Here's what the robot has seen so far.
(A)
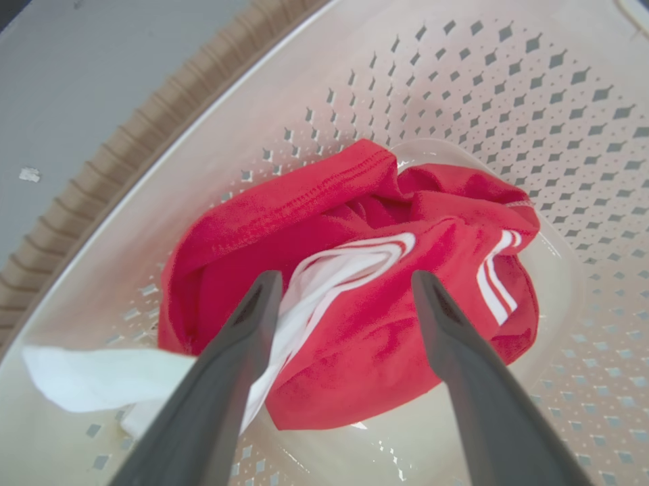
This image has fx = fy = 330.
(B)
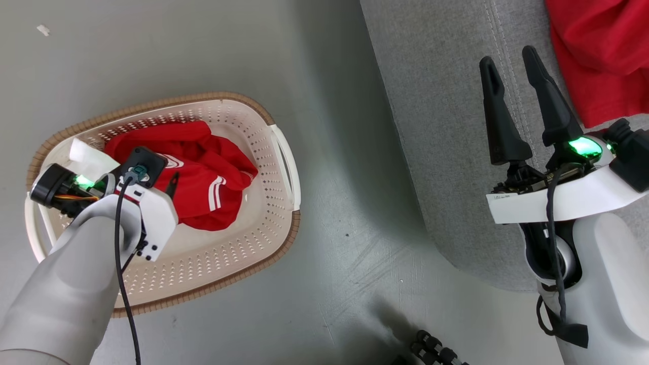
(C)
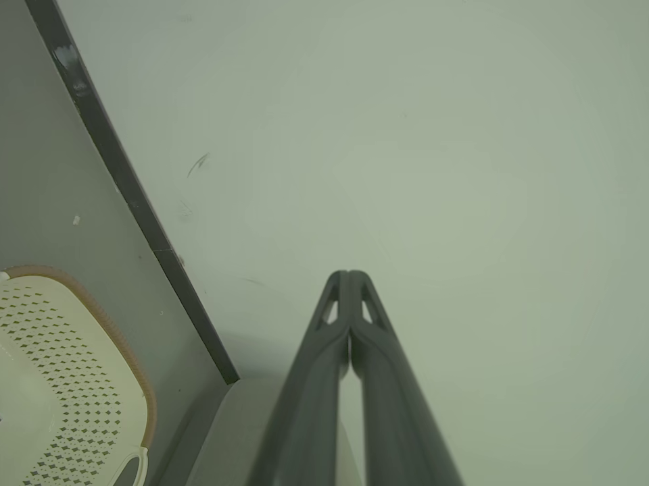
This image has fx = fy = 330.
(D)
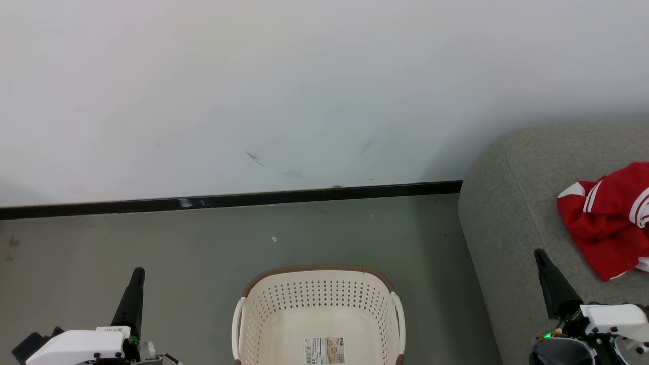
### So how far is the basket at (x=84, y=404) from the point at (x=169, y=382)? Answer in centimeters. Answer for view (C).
25.1 cm

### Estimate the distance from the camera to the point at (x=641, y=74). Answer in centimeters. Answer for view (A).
10.2 cm

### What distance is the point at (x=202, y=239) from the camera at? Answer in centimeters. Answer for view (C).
66.8 cm

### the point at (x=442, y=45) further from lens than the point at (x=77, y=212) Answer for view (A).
Yep

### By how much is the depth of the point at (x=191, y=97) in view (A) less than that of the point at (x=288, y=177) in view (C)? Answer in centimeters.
45.7 cm

